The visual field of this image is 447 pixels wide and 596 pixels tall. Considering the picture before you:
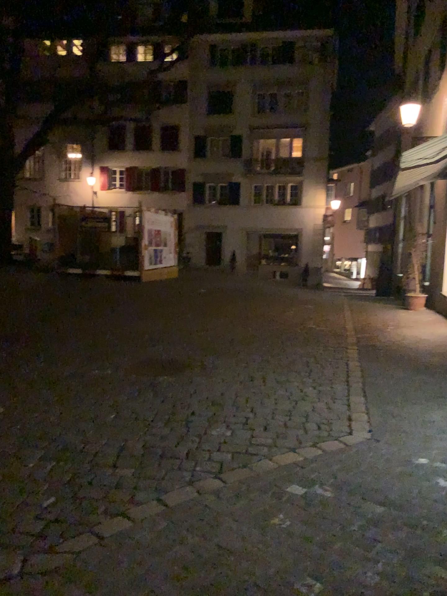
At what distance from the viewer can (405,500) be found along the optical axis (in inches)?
107

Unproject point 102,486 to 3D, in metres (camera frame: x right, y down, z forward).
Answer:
(-0.70, 1.14, 2.88)

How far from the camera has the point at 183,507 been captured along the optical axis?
2.66m

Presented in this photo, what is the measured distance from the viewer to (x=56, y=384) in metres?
4.66

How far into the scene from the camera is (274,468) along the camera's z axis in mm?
3117

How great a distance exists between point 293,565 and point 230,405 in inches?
82.1

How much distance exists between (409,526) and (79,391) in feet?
9.92

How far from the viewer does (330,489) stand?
2854 mm

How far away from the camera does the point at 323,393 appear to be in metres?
4.55

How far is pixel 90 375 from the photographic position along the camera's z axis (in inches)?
196

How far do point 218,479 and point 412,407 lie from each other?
2.02m

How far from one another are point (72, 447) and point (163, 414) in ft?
2.74

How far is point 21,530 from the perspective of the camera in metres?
2.44

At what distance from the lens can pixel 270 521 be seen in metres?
2.53

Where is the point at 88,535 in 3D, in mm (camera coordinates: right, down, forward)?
(-655, 1193, 2416)

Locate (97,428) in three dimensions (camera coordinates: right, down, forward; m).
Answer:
(-0.94, 1.03, 3.71)
